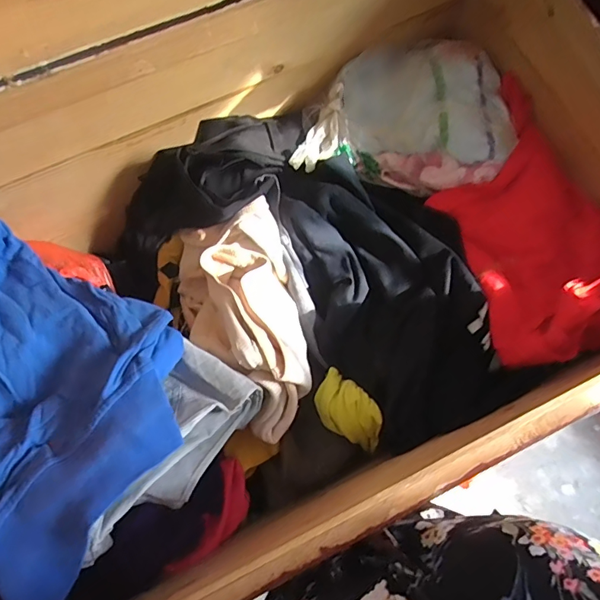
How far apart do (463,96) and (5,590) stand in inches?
24.82

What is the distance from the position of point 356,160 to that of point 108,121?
0.926 feet

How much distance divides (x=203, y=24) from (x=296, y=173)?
0.194 meters

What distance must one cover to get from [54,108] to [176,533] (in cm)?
41.8

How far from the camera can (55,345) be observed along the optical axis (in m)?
0.445

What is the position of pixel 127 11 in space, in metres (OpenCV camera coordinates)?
(-0.161, -0.269, 0.417)

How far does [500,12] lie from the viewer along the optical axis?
1.639 ft

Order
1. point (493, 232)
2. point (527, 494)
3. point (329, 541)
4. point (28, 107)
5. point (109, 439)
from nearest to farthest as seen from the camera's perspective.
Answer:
point (329, 541), point (109, 439), point (28, 107), point (493, 232), point (527, 494)

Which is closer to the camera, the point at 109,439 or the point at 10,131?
the point at 109,439

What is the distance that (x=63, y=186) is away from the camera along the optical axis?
1.705 ft

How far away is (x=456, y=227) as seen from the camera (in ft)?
1.642

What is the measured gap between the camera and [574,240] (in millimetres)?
469

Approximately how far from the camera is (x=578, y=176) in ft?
1.598

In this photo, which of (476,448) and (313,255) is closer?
(476,448)

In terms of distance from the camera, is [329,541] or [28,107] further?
[28,107]

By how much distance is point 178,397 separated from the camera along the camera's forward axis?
1.452 ft

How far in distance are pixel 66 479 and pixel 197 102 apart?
1.295 ft

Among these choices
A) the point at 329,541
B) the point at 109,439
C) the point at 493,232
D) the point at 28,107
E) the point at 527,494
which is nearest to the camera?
the point at 329,541

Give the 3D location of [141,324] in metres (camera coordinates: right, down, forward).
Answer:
(-0.159, 0.024, 0.449)

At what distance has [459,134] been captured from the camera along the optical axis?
0.500 meters

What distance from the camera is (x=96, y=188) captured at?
1.823 feet

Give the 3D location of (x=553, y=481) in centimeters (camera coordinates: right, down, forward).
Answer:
(76.6, 54.7, 134.8)

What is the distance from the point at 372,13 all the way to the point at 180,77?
0.714 ft
